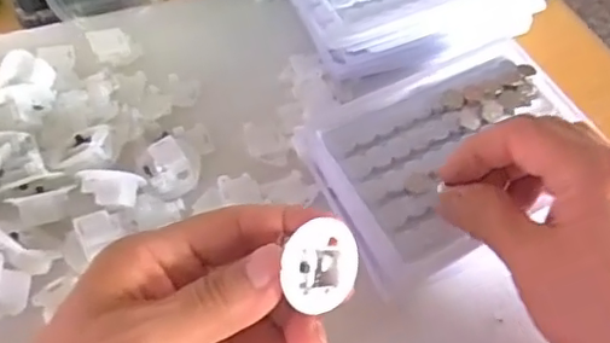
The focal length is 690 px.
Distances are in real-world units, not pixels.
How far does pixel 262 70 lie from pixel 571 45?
8.03 inches

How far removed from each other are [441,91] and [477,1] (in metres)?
0.067

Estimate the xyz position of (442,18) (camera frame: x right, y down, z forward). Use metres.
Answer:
(0.076, -0.084, 0.380)

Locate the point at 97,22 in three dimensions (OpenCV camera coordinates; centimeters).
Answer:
(-12.1, -8.7, 42.3)

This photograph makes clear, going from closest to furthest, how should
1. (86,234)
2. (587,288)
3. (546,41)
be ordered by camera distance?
(587,288) → (86,234) → (546,41)

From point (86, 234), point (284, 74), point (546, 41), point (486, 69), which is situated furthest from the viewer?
point (546, 41)

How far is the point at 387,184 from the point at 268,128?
0.085 m

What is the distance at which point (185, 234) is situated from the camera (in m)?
0.253

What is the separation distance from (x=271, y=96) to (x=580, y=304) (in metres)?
0.221

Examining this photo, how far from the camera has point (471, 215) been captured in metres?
0.279

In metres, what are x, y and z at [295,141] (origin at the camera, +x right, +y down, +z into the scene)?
(-0.005, -0.016, 0.373)

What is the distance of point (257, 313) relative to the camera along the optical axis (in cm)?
23.4

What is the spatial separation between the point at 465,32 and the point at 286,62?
10.5 cm

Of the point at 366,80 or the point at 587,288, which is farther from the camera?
the point at 366,80

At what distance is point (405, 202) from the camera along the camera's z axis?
32.4cm

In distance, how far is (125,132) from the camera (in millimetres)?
380

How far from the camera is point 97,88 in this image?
0.390m

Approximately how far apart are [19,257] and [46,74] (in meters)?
0.112

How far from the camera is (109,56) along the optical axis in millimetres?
416

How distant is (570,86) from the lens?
1.487 ft

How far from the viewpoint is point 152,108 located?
392 millimetres

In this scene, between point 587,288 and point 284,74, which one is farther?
point 284,74

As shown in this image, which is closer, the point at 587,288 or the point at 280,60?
the point at 587,288
